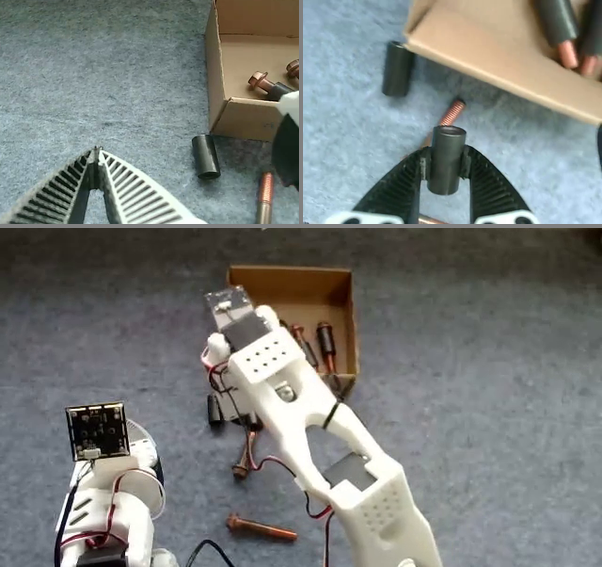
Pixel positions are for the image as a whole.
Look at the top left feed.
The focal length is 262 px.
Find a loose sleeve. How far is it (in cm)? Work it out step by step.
Pixel: (205, 156)
Edge pixels: (201, 134), (209, 179)
Size in pixels = √((209 − 201)² + (179 − 134)²) = 46 px
Real size ≈ 3.7 cm
Distance = focal length × real size / size in pixels = 262 × 3.7 / 46 = 21.1 cm
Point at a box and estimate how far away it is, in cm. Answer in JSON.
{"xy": [217, 60], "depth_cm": 23.4}
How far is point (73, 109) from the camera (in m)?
0.270
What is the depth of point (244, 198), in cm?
20.7
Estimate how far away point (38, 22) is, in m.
0.363
